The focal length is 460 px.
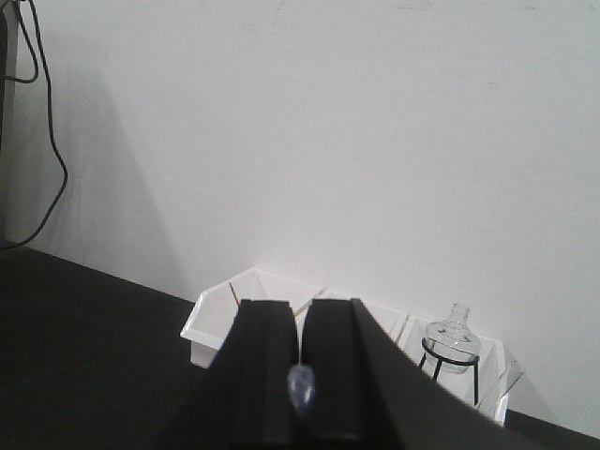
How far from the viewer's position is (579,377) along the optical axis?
28.86 inches

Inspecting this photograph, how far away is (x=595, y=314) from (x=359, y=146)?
456mm

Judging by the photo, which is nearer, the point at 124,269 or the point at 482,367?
the point at 482,367

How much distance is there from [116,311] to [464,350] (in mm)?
620

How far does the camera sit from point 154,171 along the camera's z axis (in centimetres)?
98.0

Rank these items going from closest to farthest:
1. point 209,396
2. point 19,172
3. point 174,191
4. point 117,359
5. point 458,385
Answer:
point 209,396 < point 458,385 < point 117,359 < point 174,191 < point 19,172

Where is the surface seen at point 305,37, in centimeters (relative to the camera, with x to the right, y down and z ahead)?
(1.0, -31.6, 83.8)

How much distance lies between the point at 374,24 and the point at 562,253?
482mm

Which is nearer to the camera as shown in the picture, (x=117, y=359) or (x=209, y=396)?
(x=209, y=396)

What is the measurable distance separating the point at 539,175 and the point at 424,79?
240 millimetres

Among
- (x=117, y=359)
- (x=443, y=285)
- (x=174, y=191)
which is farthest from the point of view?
(x=174, y=191)

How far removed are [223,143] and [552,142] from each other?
57.7 centimetres

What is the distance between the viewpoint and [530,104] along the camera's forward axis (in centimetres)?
72.4

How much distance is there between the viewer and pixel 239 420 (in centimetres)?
7.5

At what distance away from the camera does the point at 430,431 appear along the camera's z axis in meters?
0.067

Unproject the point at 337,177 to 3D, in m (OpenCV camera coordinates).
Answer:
(0.068, -0.062, 0.842)

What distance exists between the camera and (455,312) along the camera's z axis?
0.665m

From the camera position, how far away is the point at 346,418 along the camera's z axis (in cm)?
7.9

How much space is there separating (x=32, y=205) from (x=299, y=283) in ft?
2.262

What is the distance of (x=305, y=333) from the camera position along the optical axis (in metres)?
0.107

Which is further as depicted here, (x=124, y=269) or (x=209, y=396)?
(x=124, y=269)

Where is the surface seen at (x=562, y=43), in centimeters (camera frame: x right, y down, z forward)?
(39.4, -25.4, 70.0)

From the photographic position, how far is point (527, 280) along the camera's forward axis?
74.8cm
